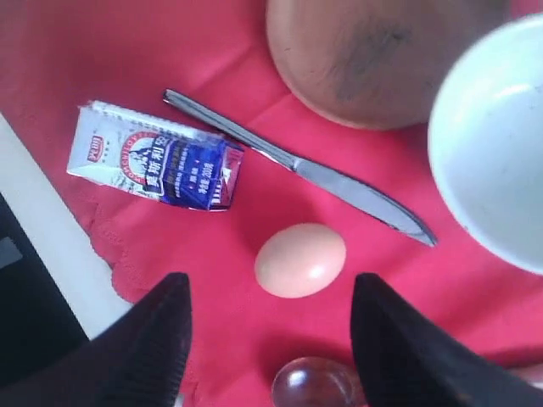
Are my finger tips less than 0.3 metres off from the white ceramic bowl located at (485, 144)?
yes
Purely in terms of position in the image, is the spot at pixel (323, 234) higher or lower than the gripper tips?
higher
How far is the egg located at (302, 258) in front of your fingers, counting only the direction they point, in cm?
11 centimetres
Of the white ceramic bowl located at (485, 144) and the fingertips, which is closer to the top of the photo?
the white ceramic bowl located at (485, 144)
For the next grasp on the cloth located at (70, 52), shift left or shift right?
left
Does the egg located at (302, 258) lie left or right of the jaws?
right
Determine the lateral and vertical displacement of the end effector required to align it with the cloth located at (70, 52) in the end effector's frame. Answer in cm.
left: 15 centimetres and up: 6 centimetres
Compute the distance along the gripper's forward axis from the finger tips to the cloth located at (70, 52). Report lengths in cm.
25 centimetres
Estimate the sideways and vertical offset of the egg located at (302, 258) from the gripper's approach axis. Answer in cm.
right: 2 centimetres and down: 5 centimetres
